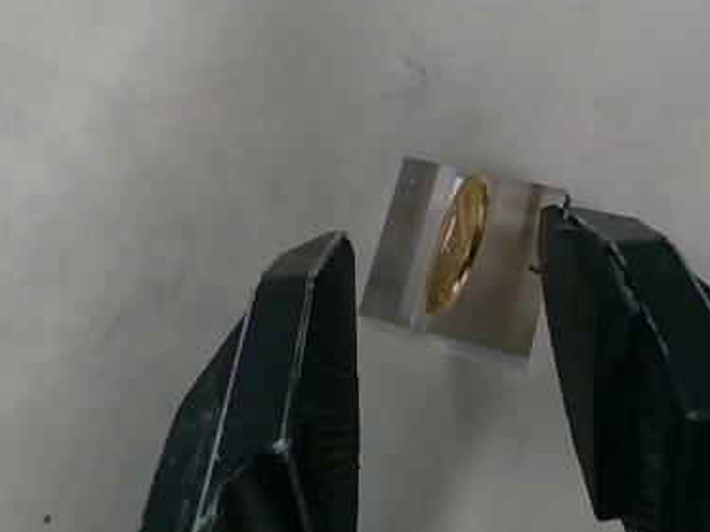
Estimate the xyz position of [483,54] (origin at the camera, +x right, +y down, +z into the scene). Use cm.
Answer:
(2.8, -4.6, 15.9)

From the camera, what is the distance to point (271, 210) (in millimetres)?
155

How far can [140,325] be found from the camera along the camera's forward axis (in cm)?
15.2

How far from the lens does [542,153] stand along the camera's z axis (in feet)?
0.489

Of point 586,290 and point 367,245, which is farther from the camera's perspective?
point 367,245

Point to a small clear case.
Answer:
(428, 306)

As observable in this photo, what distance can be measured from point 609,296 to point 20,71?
6.15 inches

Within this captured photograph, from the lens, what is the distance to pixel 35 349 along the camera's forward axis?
154 mm

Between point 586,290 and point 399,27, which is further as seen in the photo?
point 399,27

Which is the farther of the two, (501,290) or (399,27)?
(399,27)

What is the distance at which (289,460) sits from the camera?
64mm

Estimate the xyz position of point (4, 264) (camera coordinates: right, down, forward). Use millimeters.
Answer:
(-74, -1, 160)

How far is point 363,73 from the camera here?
0.163m

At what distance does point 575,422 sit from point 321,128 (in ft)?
0.310

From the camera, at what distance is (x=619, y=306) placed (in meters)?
0.070

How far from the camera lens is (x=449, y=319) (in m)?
0.126

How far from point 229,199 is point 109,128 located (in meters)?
0.035

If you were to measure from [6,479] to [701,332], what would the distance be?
0.428 feet
